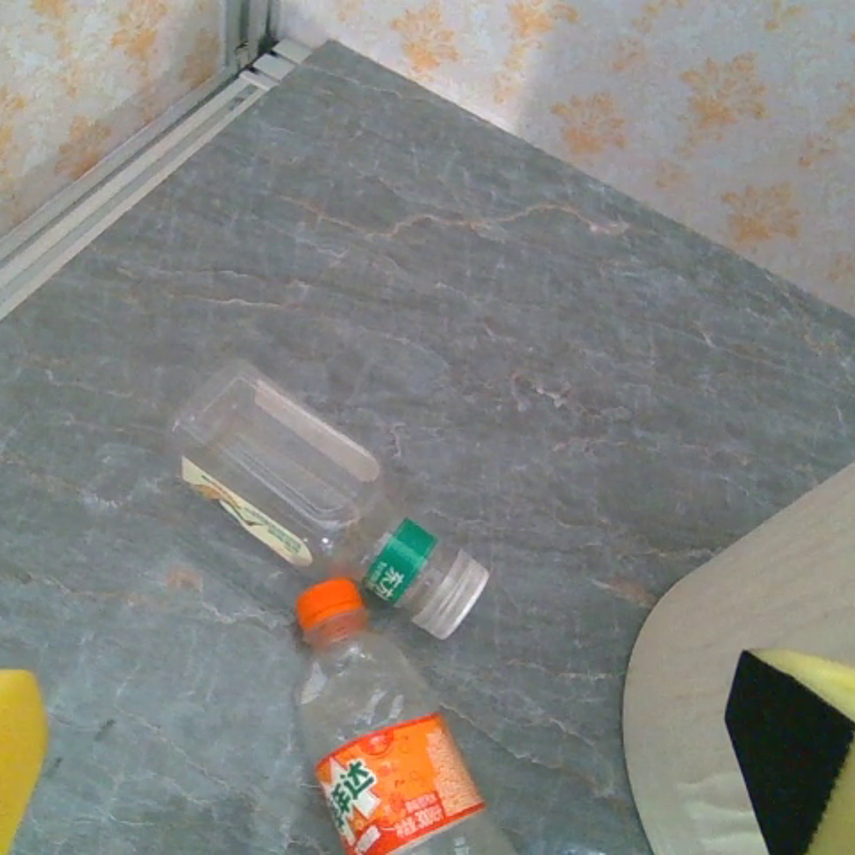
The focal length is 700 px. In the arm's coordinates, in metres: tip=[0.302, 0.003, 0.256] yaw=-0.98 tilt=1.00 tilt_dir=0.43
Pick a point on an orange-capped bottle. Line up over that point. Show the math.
Orange-capped bottle: at (401, 793)
Where the gripper would land: (254, 789)
Gap right in the image ≈ 0.052 m
Gap up in the image ≈ -0.003 m
Image right, in the arm's axes = (cos(yaw), sin(yaw)) = (cos(-0.98), sin(-0.98)) = (0.557, -0.830)
Image up, in the arm's axes = (-sin(yaw), cos(yaw)) = (0.830, 0.557)
Move = gap right × image right + gap up × image up = 0.052 × (0.557, -0.830) + (-0.003) × (0.830, 0.557) = (0.026, -0.045) m
New position = tip + move = (0.302, 0.003) + (0.026, -0.045) = (0.328, -0.042) m
Distance to move = √(0.026² + (-0.045)²) = 0.052 m
Lined up to begin with (within 0.02 m)? 0.052 ≥ 0.02, so no
